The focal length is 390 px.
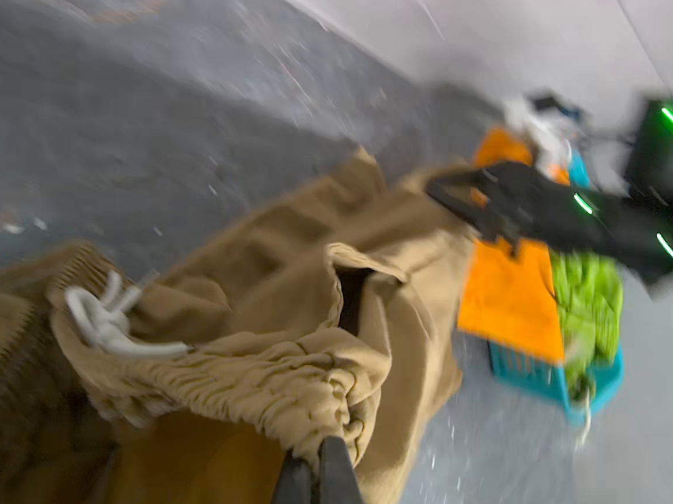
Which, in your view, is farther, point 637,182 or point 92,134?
point 637,182

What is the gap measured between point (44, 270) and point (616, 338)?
640mm

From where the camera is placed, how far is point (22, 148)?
0.239 meters

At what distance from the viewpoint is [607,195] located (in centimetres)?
31.4

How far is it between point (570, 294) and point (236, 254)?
0.424 m

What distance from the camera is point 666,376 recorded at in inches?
27.28

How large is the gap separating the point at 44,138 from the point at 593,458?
0.938 meters

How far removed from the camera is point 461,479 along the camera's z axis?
0.501m

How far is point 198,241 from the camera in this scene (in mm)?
311

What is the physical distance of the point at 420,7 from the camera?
1.524ft

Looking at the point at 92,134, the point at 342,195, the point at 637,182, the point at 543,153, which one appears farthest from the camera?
the point at 342,195

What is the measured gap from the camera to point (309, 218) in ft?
1.207

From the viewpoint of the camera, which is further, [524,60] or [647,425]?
[647,425]

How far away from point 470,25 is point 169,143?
0.399 m

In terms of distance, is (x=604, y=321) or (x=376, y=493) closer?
(x=376, y=493)

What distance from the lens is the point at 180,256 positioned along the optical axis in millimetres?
299

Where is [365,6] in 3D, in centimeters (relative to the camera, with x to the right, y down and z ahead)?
(3.2, -27.0, 45.7)

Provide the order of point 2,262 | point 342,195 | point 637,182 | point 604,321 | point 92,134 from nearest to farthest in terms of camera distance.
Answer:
point 2,262 < point 92,134 < point 637,182 < point 342,195 < point 604,321

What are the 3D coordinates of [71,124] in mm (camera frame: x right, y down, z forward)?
(-185, -83, 259)

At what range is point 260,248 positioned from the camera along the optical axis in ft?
1.071

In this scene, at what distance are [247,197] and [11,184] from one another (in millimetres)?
168

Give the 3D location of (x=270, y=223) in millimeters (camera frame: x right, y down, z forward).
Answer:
(-60, -25, 348)

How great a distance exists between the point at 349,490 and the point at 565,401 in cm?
50.6
